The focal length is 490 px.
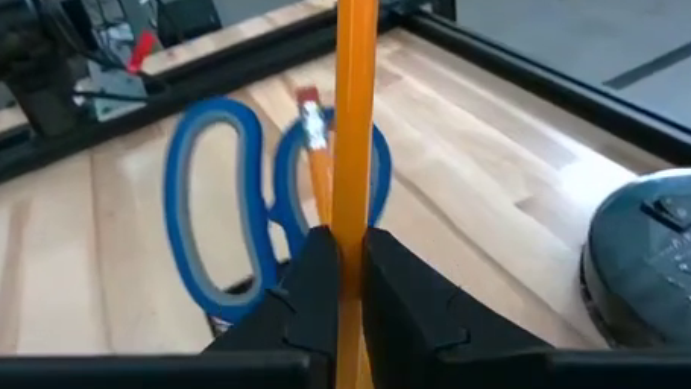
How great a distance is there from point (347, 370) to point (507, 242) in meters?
0.205

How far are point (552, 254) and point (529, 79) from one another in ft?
0.580

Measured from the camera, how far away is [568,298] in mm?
258

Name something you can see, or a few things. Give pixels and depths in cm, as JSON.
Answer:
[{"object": "orange pencil", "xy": [357, 82], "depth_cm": 9.3}]

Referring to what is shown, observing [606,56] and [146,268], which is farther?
[606,56]

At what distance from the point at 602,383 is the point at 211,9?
1.941 meters

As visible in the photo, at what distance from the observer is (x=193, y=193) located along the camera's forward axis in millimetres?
375

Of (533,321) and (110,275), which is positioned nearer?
(533,321)

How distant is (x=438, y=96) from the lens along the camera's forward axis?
42.1cm

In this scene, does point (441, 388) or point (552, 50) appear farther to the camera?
point (552, 50)

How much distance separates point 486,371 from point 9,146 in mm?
531

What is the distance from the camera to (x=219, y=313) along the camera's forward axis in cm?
15.4

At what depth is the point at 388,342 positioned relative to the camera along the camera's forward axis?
0.083m

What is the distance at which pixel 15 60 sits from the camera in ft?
1.269

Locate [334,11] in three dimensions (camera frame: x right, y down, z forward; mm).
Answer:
(-13, -211, 559)

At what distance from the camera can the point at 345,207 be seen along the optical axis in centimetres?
10.0

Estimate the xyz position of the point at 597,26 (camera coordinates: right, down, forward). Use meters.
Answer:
(1.109, -0.743, 2.213)

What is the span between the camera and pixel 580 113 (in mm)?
365
